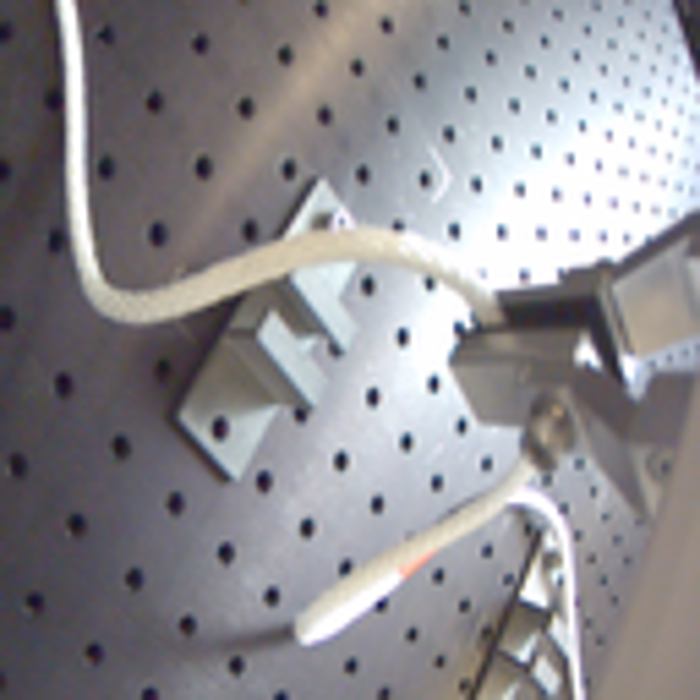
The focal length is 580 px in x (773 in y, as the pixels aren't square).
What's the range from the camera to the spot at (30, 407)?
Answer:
~0.158 m
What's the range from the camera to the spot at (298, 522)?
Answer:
~0.217 m
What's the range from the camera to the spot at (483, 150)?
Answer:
~0.275 m
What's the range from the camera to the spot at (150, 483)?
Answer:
~0.182 m
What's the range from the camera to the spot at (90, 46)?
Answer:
~0.165 m
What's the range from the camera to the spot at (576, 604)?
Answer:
~0.339 m
